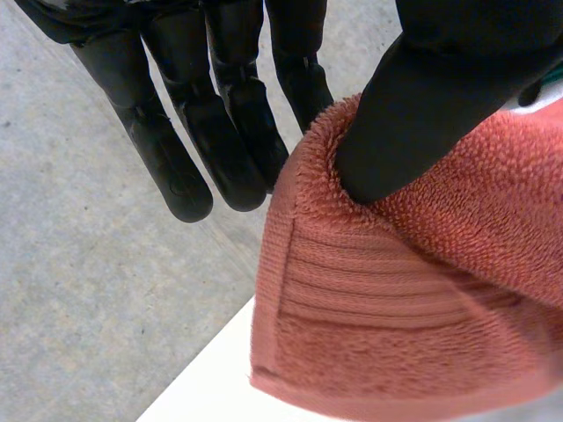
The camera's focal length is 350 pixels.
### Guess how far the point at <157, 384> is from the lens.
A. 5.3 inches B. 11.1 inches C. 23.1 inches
C.

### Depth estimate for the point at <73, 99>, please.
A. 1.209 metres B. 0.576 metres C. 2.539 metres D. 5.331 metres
B.

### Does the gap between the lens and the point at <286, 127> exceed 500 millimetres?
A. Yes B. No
A.

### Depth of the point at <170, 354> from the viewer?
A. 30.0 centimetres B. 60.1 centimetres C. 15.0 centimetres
B.

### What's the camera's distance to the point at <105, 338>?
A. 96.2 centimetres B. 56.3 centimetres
B.

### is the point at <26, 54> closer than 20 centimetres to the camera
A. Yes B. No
B.

